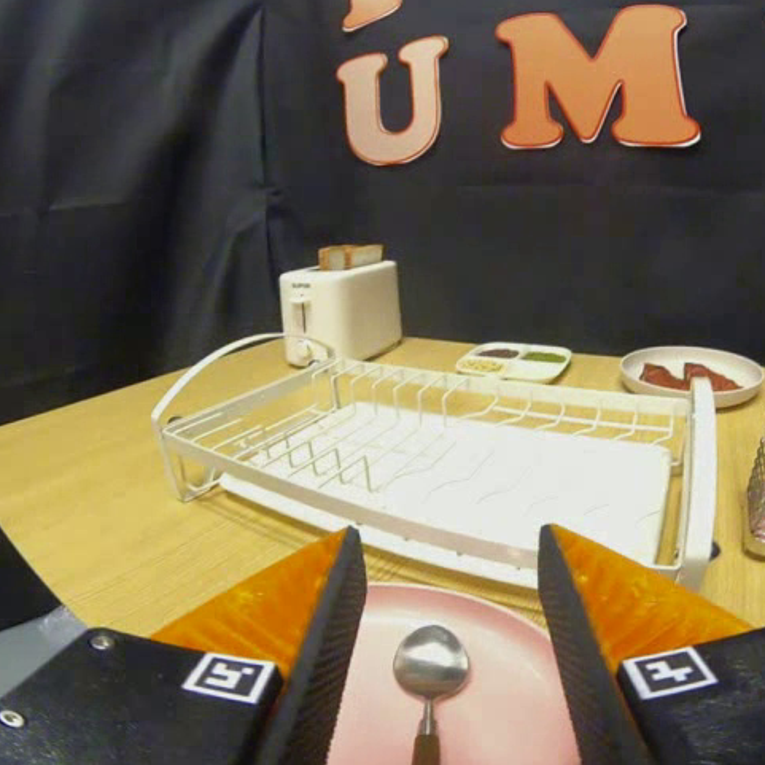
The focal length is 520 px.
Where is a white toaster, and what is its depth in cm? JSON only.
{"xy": [341, 309], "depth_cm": 67.3}
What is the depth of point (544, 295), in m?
0.870
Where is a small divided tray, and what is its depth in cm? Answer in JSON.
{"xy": [512, 360], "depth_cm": 70.3}
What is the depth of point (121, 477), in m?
0.376
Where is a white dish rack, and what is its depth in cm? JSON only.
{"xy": [433, 469], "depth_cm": 40.1}
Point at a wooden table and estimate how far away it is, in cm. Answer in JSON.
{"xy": [99, 493], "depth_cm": 34.5}
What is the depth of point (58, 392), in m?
0.804
